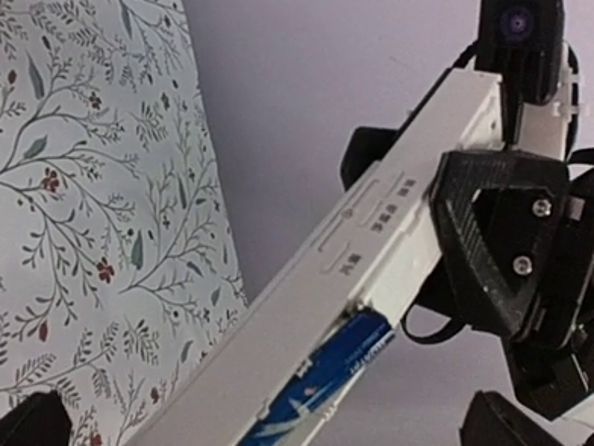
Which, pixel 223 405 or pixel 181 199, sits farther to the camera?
pixel 181 199

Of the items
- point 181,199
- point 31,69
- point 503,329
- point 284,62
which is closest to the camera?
point 503,329

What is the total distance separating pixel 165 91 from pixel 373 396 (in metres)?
0.473

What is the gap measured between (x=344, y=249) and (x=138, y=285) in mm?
288

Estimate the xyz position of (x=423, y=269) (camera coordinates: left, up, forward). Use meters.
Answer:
(-0.034, -0.013, 0.138)

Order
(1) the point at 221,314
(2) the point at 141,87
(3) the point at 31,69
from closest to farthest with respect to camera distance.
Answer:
(3) the point at 31,69 < (2) the point at 141,87 < (1) the point at 221,314

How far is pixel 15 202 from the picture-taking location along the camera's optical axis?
26.1cm

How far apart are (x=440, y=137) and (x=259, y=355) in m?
0.078

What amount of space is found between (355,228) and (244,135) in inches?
20.94

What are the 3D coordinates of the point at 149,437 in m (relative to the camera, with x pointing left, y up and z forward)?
(0.030, -0.046, 0.100)

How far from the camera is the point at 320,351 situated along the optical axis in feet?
0.360

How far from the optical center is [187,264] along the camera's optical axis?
467mm

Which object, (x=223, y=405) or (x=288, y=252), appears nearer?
(x=223, y=405)

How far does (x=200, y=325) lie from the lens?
18.56 inches

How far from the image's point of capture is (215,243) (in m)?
0.541

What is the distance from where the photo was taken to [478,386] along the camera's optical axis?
645 mm

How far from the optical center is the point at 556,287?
0.578 ft

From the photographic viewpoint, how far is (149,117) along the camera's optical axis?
17.33 inches

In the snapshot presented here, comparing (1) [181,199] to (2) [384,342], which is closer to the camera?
(2) [384,342]

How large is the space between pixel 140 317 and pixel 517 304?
28.3cm

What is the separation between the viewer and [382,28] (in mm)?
592

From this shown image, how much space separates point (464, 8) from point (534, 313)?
504 millimetres

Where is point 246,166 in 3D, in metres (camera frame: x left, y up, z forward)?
(0.064, 0.071, 0.646)
